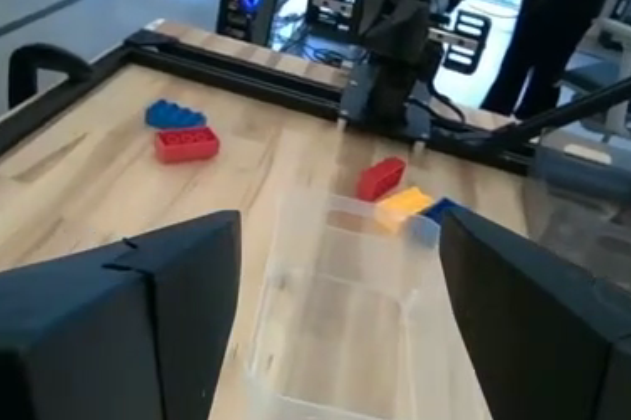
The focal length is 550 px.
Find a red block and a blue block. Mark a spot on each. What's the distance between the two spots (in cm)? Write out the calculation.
Red block: pixel (188, 143), depth: about 59.1 cm
Blue block: pixel (165, 115), depth: about 63.7 cm
Gap across the image: about 4.9 cm
Depth gap = 63.7 - 59.1 = 4.6 cm
Straight-line distance = sqrt(gap across the image^2 + depth gap^2) = sqrt(4.9^2 + 4.6^2) = 6.7 cm
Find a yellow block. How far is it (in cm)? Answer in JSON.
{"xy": [408, 202], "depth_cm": 58.8}
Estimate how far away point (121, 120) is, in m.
0.640
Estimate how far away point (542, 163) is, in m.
0.664
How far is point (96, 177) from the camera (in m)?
0.539
